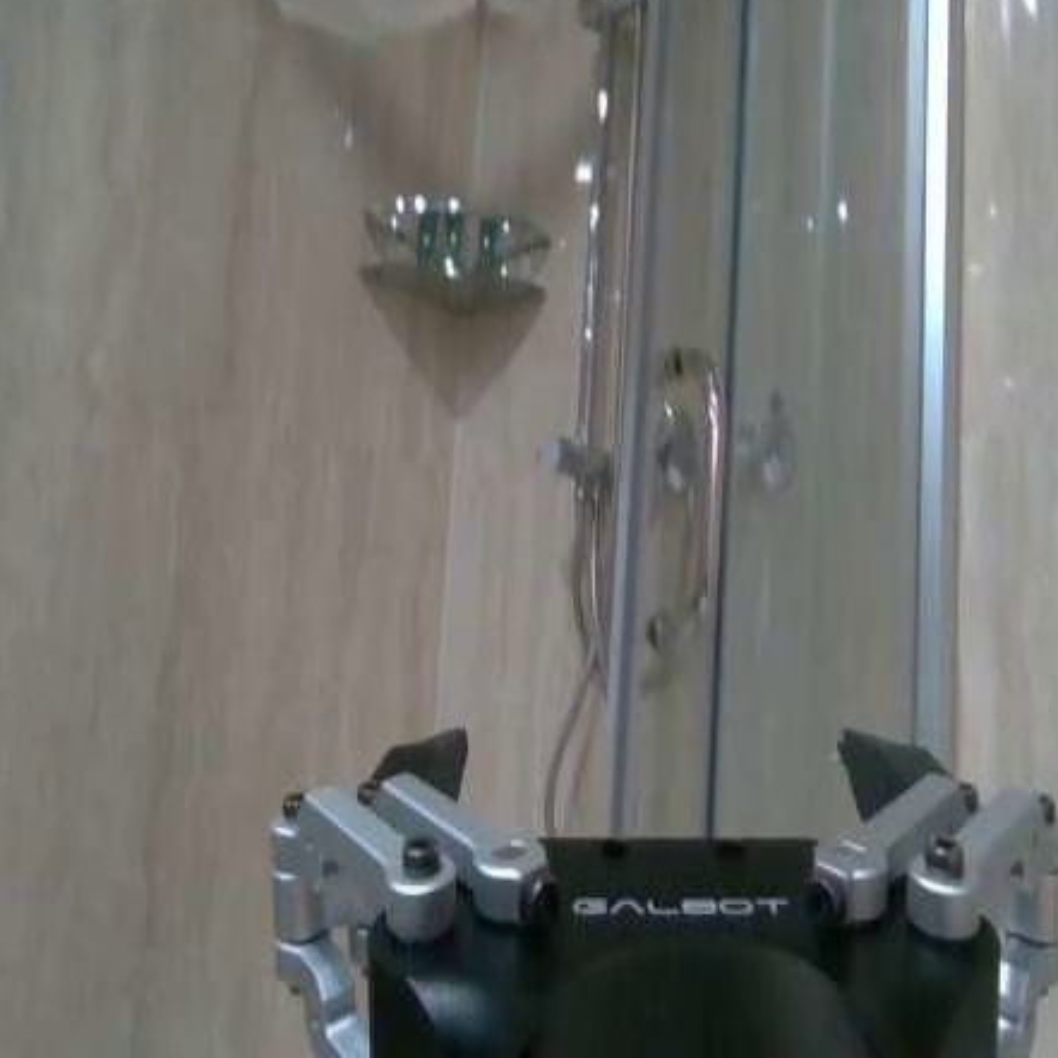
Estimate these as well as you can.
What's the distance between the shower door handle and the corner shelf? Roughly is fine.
Around 35 inches
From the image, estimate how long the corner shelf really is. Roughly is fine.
Around 12 inches
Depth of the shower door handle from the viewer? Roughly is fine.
Around 21 inches
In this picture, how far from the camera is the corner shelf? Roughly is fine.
Around 51 inches
